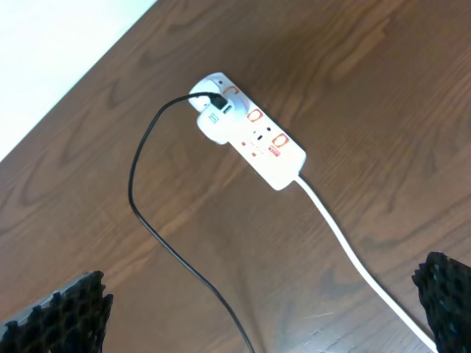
### Is the white adapter located at (236, 124) on the left or right of the gripper as seen in the photo? Use a full sentence.
To center on the white adapter located at (236, 124), the arm must translate left.

